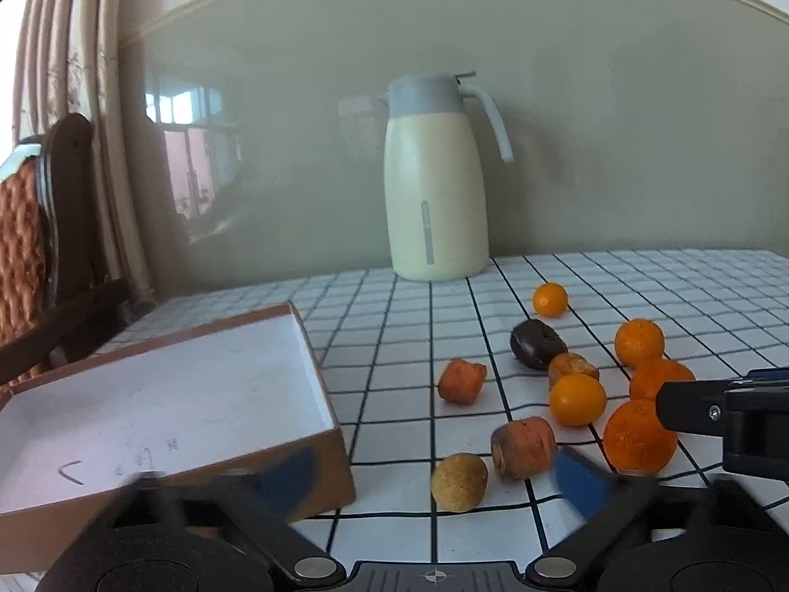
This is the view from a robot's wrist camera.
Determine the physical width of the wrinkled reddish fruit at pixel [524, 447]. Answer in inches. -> 1.3
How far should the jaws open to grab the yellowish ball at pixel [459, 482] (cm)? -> 2.6
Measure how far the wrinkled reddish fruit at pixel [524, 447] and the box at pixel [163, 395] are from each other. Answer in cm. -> 30.2
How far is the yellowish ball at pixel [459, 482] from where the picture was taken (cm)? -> 17.9
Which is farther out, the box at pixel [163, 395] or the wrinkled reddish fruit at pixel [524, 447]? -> box
